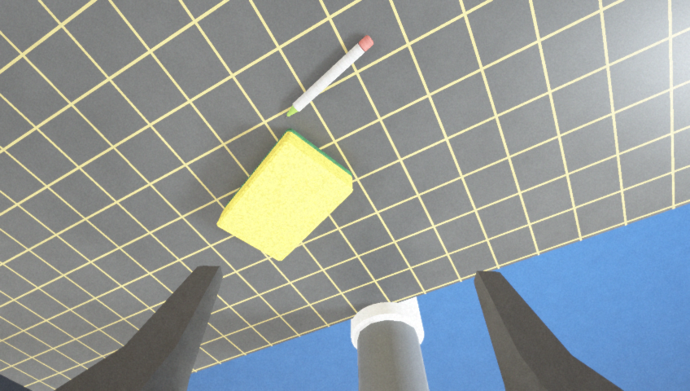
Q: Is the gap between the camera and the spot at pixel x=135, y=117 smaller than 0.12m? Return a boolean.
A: false
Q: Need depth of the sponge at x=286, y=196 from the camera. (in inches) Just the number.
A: 12.2
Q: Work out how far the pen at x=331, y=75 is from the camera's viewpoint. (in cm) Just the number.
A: 27.3
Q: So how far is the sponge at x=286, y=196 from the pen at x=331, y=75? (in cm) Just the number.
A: 10.8
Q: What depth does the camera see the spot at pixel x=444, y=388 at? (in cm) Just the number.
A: 203.9
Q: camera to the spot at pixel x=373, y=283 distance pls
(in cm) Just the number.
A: 41.2
